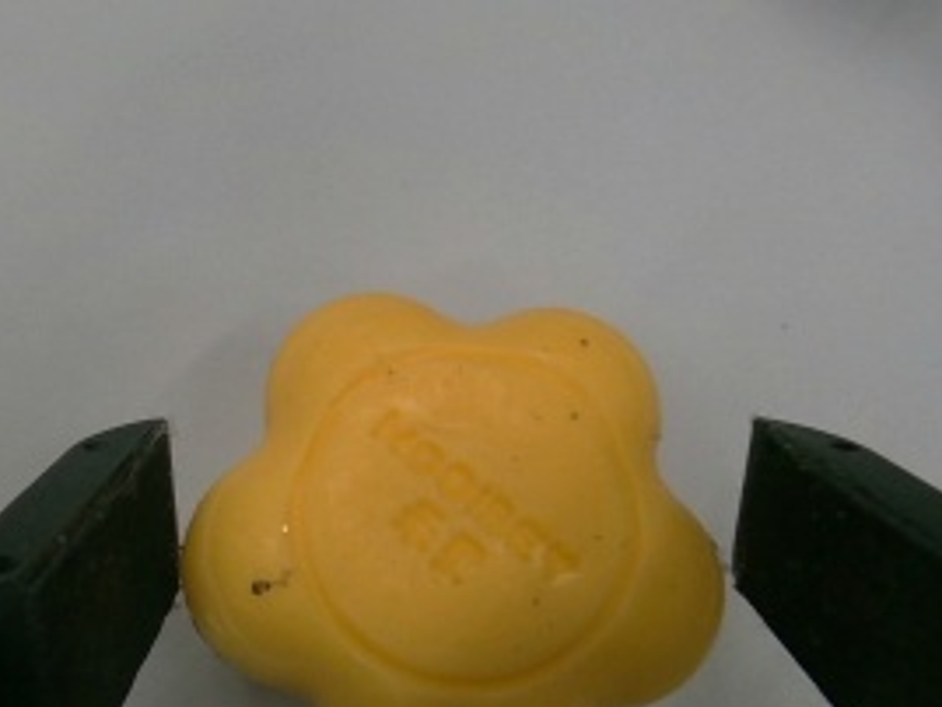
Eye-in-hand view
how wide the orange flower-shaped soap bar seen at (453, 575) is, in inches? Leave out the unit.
2.4

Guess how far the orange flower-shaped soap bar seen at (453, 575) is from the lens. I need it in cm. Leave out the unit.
8.5

